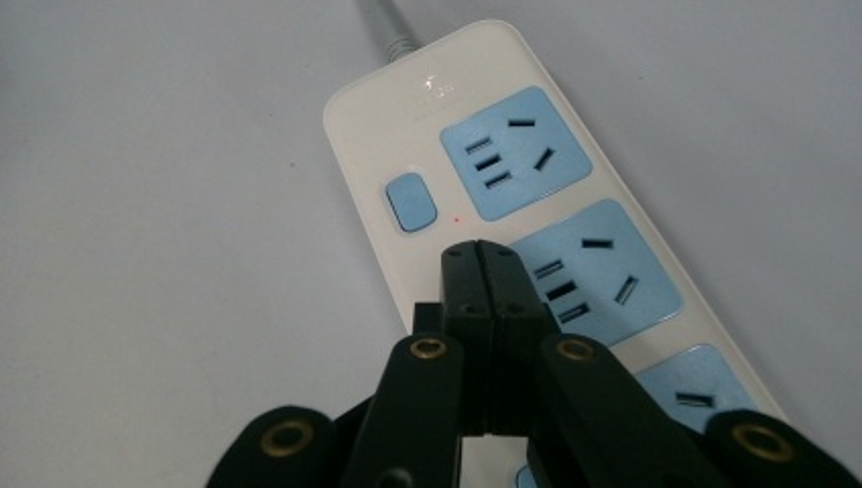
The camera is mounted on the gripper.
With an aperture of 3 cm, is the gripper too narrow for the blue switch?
No
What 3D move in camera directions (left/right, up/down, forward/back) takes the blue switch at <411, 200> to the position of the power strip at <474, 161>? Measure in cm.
Right by 1.8 cm / up by 1.1 cm / back by 0.0 cm
